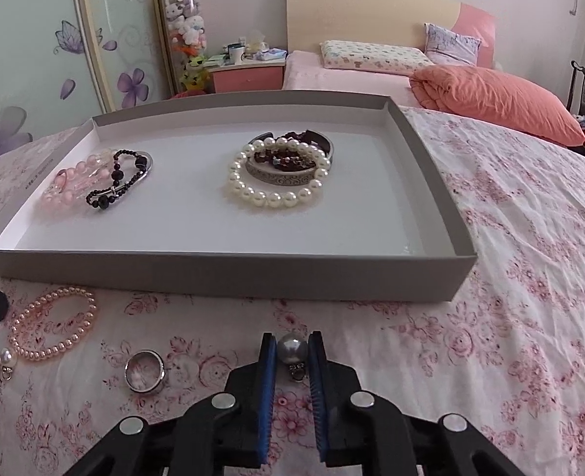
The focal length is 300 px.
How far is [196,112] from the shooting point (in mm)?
276

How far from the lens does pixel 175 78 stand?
1.912 metres

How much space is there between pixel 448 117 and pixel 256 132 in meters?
0.239

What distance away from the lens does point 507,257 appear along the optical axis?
15.8 cm

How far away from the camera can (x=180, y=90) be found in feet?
6.378

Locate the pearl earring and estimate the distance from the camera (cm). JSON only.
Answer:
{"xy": [292, 349], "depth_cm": 11.5}

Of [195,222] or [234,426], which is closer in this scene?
[234,426]

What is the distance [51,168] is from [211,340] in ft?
0.818

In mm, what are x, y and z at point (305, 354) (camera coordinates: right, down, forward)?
(5, 47, 116)

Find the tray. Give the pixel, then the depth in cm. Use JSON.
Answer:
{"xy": [219, 269], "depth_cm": 12.4}

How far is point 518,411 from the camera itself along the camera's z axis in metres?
0.093

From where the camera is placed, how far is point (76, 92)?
1.018 metres

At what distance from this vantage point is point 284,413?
0.105 meters

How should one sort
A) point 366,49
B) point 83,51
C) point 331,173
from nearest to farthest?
point 331,173
point 83,51
point 366,49

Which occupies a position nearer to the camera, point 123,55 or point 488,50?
point 123,55

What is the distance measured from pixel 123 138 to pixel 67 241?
15.2 cm

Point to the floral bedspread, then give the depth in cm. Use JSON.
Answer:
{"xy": [537, 340], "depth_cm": 11.7}

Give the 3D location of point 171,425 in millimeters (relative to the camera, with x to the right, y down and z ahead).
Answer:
(-34, 51, 67)

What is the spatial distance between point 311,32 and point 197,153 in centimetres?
194.0

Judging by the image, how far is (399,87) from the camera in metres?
1.272
